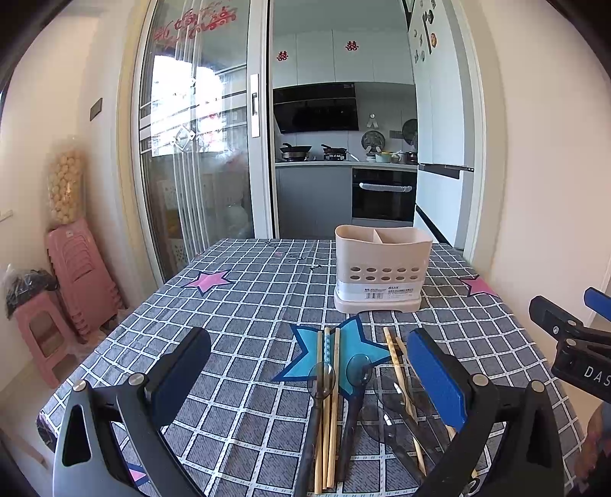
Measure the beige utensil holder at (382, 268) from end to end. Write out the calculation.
Physical span ~ 14.0 cm
Endpoints: (382, 309), (383, 227)
Span in pixels = sqrt((383 - 382)**2 + (309 - 227)**2) = 82 px
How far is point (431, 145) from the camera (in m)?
0.966
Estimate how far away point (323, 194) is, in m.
2.082
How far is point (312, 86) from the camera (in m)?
1.832
